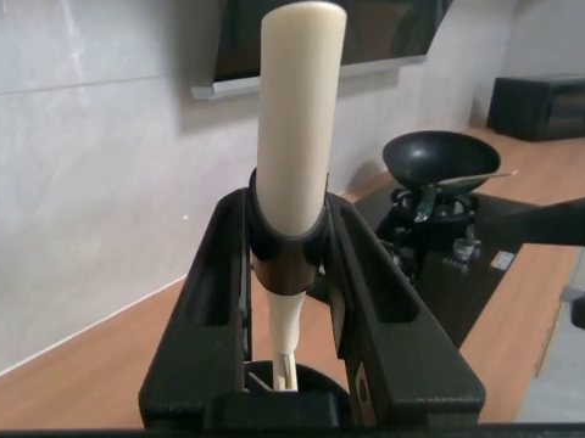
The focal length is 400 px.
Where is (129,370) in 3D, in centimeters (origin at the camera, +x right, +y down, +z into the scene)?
(-25.0, 23.4, 58.6)

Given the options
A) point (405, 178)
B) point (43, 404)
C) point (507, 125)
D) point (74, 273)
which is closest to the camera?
point (43, 404)

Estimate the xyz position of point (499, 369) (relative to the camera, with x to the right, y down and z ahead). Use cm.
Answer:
(29.3, 21.5, 58.8)

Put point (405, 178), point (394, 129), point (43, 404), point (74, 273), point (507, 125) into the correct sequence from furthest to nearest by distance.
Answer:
1. point (507, 125)
2. point (394, 129)
3. point (405, 178)
4. point (74, 273)
5. point (43, 404)

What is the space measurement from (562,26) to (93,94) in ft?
6.305

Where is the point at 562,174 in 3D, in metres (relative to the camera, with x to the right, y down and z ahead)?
(0.868, -0.143, 1.361)

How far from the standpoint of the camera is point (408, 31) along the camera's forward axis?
3.525 feet

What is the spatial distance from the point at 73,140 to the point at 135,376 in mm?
375

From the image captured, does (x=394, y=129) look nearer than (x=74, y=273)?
No

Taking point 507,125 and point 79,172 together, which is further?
point 507,125

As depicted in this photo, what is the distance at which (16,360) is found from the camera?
60.3cm

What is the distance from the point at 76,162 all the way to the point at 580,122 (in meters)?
1.928

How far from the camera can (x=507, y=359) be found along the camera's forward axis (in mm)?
607

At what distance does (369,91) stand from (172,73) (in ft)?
2.163

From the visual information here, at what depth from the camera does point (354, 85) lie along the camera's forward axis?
3.628 ft

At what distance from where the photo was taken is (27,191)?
0.553m

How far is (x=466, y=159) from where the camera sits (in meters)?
1.143

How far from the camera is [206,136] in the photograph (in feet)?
2.640

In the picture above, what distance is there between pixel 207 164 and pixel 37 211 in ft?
1.139

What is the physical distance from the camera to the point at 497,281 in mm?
790

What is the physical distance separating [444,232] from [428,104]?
74.2cm

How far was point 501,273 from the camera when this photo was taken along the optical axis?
32.13 inches

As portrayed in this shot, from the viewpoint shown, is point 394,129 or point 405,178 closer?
point 405,178
